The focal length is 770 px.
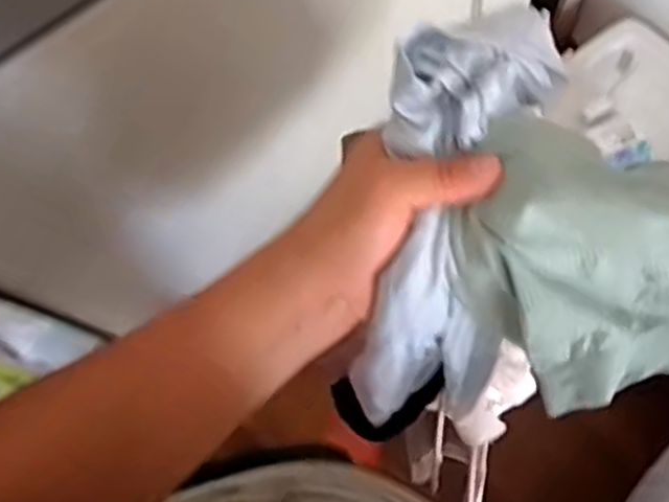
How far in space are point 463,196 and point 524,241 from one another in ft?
0.113

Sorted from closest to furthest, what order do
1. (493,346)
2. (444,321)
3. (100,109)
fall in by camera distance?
(444,321)
(493,346)
(100,109)

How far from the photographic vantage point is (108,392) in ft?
1.266

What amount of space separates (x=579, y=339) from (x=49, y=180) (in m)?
0.784

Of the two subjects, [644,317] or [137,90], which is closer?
[644,317]

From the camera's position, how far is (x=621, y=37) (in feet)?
4.289

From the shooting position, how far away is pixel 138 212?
108.0 cm

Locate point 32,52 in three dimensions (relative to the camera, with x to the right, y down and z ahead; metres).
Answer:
(-0.217, -0.147, 0.605)

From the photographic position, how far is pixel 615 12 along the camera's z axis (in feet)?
4.491

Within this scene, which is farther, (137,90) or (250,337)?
(137,90)

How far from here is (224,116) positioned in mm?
1078

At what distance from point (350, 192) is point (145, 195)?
76.0 cm

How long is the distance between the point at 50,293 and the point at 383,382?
2.458 ft

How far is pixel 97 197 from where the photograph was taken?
1.037 meters

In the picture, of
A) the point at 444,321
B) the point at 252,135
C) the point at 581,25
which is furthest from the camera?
the point at 581,25

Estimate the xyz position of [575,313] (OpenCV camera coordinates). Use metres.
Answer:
(0.113, 0.030, 0.351)

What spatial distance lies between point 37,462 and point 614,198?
0.286 m

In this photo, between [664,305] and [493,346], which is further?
[493,346]

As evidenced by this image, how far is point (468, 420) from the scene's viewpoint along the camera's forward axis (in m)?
0.487

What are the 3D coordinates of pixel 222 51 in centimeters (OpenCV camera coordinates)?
(-14.3, -26.1, 103.0)

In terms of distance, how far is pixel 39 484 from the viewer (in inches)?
14.84

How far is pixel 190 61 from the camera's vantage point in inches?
40.04

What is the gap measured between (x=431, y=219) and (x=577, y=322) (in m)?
0.085
